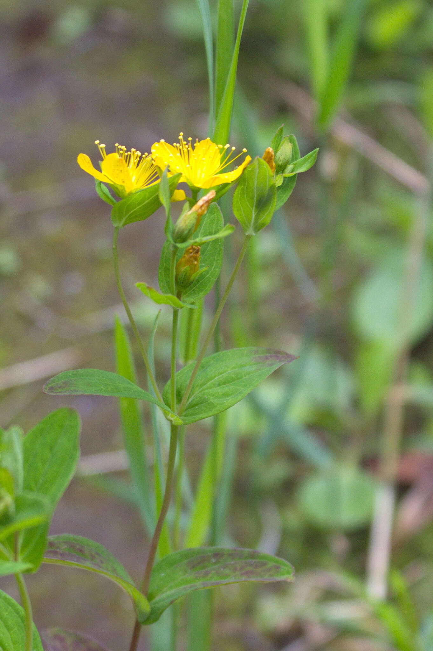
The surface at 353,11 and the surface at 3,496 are twenty centimetres apart.
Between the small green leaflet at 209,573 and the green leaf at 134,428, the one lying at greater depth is the green leaf.
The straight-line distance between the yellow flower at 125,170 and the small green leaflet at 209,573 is nine centimetres.
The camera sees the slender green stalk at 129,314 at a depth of nineteen centimetres.
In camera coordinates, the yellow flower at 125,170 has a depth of nineteen centimetres.
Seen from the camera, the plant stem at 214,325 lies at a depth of nineteen centimetres.
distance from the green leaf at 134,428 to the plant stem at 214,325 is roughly seven centimetres
